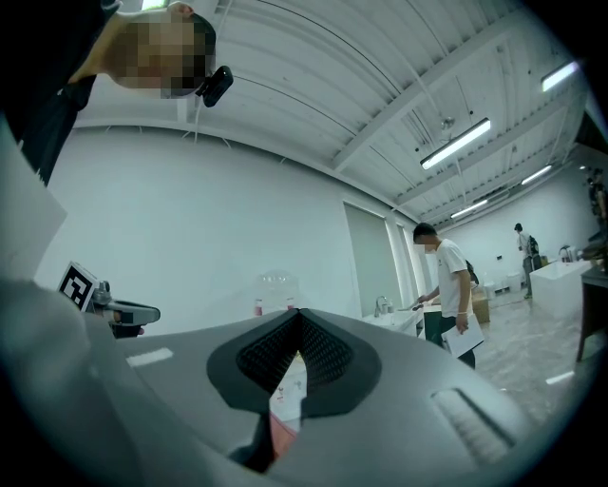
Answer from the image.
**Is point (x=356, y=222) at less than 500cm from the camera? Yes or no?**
Yes

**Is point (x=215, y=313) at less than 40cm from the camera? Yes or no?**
No

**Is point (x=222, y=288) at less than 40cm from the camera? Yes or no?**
No

